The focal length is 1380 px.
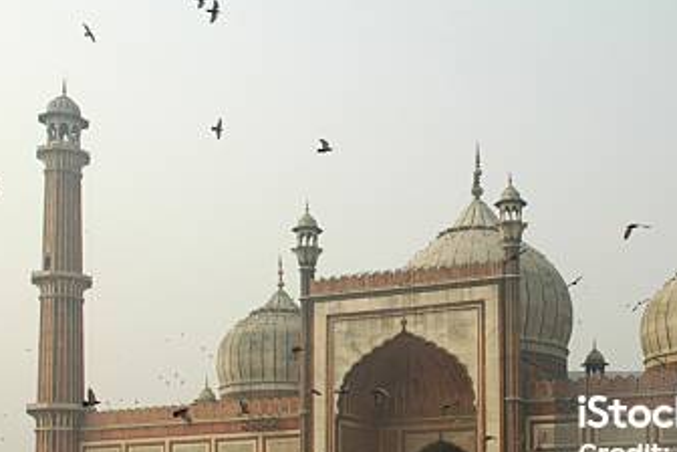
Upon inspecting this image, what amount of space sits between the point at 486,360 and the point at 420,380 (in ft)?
16.7

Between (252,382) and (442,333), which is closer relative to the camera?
(442,333)

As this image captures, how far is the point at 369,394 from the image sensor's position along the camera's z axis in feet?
163

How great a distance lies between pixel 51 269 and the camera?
54.2 m

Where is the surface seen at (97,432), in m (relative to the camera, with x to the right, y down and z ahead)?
(-9.52, 8.19, 55.02)

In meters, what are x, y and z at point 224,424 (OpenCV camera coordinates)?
(-4.28, 7.47, 51.89)

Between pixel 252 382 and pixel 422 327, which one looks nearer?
pixel 422 327

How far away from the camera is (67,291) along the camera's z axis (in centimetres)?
5414

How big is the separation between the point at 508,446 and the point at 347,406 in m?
6.81

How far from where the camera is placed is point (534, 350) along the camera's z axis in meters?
50.8

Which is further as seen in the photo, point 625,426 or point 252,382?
point 252,382

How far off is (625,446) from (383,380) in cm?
1028

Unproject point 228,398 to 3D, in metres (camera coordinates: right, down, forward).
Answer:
(-4.70, 7.40, 59.24)

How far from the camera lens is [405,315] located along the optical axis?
47616 millimetres

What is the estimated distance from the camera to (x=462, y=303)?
46.3m

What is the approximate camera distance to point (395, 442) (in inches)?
1963

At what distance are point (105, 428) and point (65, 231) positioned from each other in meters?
7.91

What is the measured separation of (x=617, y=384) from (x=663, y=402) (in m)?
1.69

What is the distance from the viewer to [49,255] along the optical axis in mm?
54517

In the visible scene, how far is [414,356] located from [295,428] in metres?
5.07

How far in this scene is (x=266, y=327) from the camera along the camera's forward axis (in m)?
58.9
